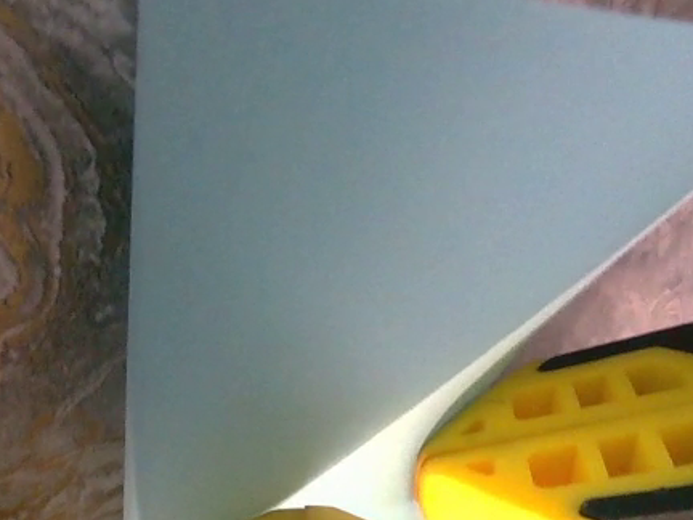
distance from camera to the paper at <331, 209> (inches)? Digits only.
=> 4.0
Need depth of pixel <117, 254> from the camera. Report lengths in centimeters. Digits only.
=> 7.7
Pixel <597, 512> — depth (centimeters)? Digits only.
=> 10.7
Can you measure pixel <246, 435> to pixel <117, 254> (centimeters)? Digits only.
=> 3.8
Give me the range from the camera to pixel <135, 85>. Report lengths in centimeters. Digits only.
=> 7.5
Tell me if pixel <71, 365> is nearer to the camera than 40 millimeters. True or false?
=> False
